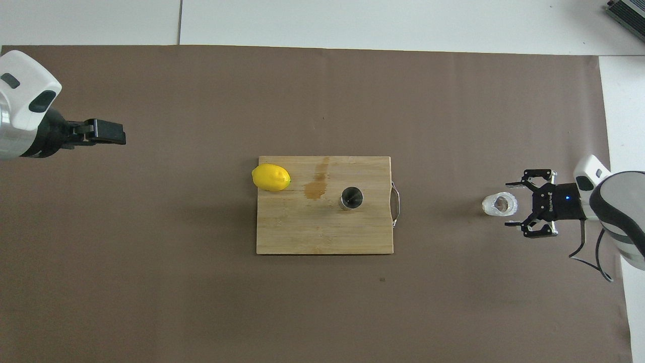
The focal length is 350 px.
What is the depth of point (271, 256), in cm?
84.9
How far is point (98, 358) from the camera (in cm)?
80.8
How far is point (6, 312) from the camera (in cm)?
82.3
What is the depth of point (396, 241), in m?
0.857
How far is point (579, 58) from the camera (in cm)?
93.6
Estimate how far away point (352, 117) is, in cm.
90.4
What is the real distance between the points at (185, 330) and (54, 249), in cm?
38.3
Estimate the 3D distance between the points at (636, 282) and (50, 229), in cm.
145.6
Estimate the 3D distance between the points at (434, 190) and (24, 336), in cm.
105.3
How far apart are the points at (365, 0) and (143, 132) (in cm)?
69.7
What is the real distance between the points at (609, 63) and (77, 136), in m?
1.238
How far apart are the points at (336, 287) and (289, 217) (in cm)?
20.7
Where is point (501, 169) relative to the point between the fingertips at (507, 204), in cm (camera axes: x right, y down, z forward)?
2.5, -8.5, 7.3
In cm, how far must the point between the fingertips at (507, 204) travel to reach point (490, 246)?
11.7
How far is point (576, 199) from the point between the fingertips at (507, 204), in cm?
16.1
